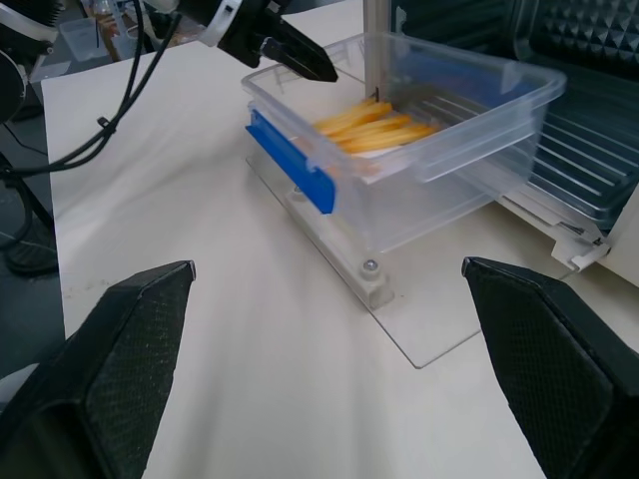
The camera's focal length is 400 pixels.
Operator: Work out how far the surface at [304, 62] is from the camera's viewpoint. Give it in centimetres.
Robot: about 33.6 cm
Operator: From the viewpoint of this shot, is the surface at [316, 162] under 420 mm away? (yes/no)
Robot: yes
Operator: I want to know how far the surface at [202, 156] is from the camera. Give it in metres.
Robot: about 0.431 m
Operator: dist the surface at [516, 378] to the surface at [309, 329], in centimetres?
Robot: about 18.2 cm
